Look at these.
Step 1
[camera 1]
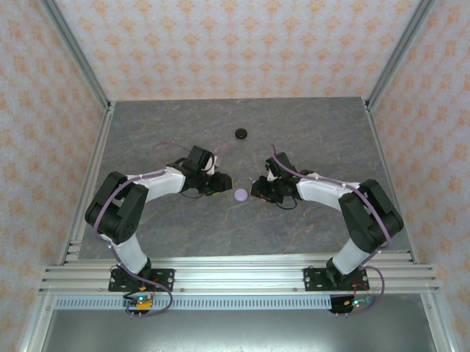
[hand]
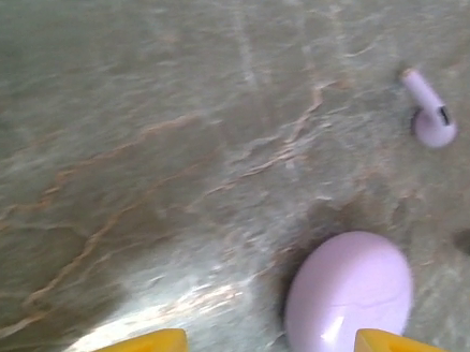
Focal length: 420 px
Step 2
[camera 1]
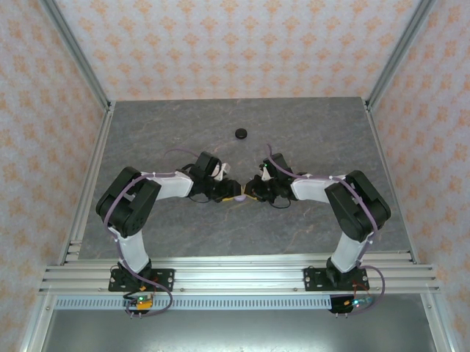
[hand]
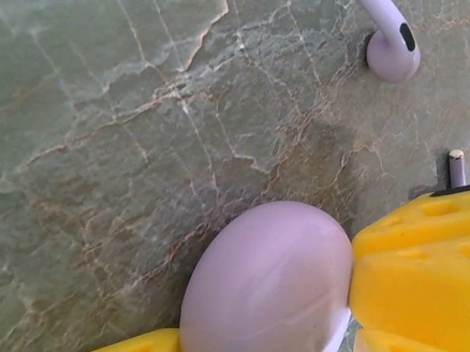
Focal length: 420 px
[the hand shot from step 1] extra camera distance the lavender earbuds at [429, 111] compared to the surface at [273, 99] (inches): 1.0
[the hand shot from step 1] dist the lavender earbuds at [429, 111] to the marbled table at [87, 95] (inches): 4.4
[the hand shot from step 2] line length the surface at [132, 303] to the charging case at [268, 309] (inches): 1.1
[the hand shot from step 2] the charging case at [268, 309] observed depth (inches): 3.1
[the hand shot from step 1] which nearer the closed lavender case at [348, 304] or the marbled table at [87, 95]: marbled table
